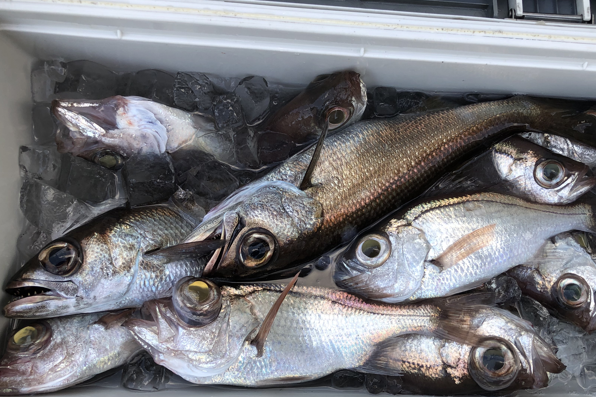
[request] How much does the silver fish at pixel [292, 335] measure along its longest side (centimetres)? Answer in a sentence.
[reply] The maximum extent of the silver fish at pixel [292, 335] is roughly 24.6 cm.
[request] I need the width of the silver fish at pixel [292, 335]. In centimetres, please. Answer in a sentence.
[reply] Side to side, the width of the silver fish at pixel [292, 335] is about 7.3 cm.
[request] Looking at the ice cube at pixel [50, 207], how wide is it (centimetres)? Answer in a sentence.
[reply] In reality, the ice cube at pixel [50, 207] is 3.4 cm wide.
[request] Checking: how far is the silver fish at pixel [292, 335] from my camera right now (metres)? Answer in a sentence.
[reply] From the viewpoint of this photo, the silver fish at pixel [292, 335] is 0.378 m away.
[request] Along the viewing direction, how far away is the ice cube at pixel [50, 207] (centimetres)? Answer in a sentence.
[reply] The ice cube at pixel [50, 207] lies at roughly 39.5 cm from the camera.
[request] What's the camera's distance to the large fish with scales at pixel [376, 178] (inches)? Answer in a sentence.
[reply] Along the camera's viewing axis, the large fish with scales at pixel [376, 178] is 15.6 in out.
